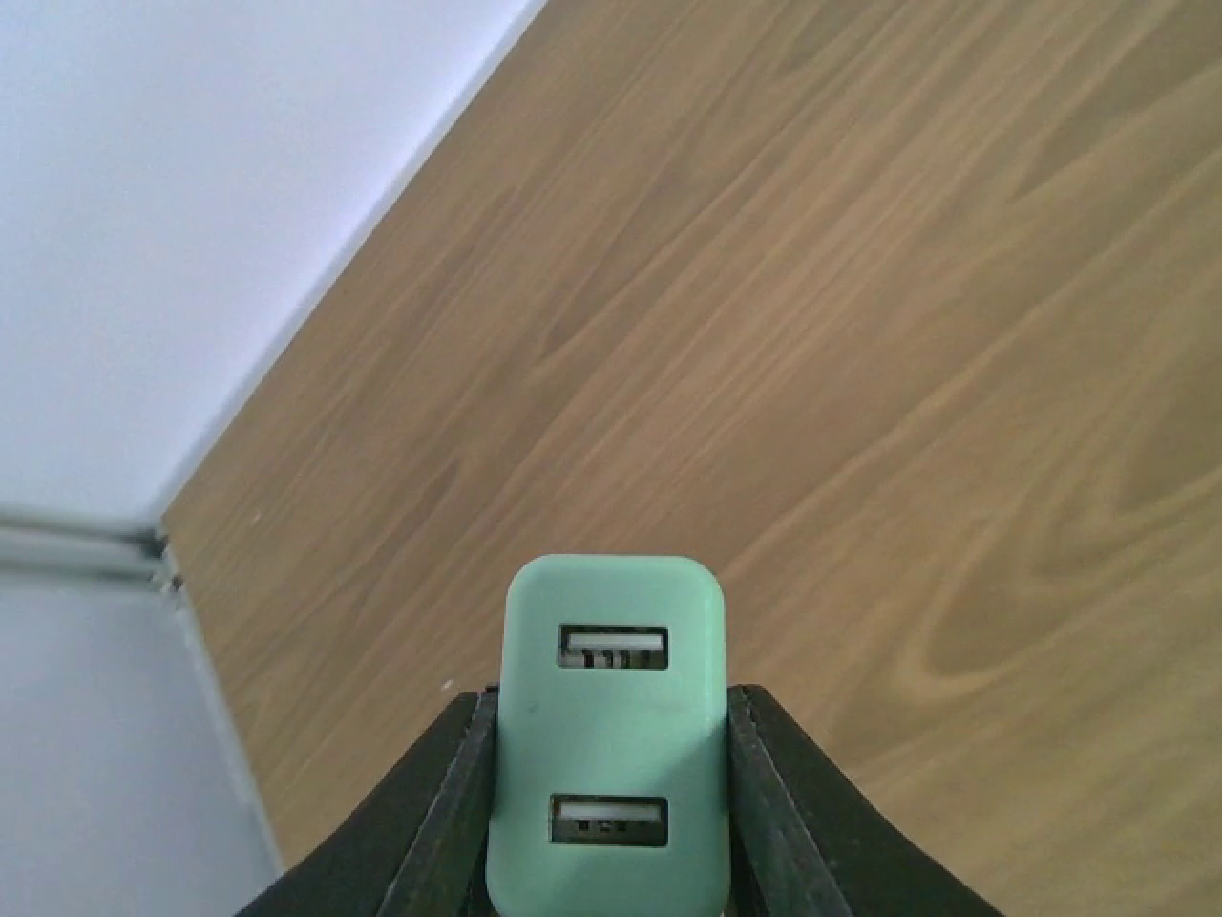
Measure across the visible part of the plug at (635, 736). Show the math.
Actual span ≈ 2.5 cm
Edge pixels: (497, 736), (724, 736)
Apparent span = 724 - 497 = 227 px
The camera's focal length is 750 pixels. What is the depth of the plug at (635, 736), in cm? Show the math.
Depth = focal length * actual span / apparent span = 750 * 2.5 / 227 = 8.3 cm
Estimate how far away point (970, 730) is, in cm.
17.9
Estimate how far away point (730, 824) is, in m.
0.08
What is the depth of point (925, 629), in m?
0.19
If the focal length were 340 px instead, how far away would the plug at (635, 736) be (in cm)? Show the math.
Depth = focal length * actual span / apparent span = 340 * 2.5 / 227 = 3.7 cm
